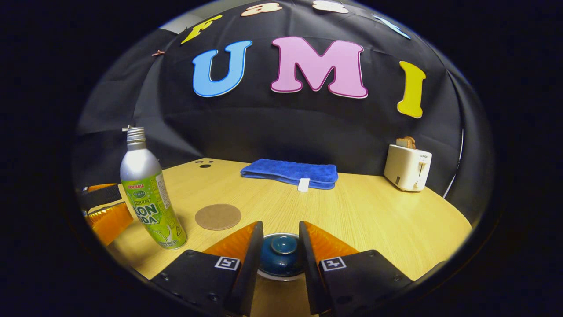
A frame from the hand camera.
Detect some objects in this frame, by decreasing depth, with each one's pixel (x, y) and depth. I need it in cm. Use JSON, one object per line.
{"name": "blue letter U", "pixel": [203, 86], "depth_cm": 53.6}
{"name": "blue towel", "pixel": [321, 176], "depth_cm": 46.9}
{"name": "round brown coaster", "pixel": [219, 216], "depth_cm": 24.7}
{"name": "blue bowl", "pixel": [281, 259], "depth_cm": 10.2}

